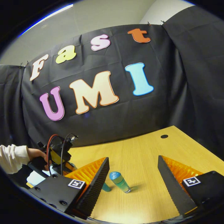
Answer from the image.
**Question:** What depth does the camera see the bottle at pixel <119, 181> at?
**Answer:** 22.7 centimeters

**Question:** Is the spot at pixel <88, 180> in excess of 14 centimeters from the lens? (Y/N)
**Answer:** N

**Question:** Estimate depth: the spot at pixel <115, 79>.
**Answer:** 75.7 centimeters

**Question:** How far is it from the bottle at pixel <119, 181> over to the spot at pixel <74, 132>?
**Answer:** 72.3 centimeters

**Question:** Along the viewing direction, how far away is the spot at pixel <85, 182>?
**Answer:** 7.9 centimeters

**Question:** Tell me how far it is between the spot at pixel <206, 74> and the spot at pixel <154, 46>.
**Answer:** 54.1 centimeters

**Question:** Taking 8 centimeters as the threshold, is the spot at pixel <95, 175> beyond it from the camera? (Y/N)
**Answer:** Y

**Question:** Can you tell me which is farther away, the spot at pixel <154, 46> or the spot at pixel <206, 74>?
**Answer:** The spot at pixel <154, 46>

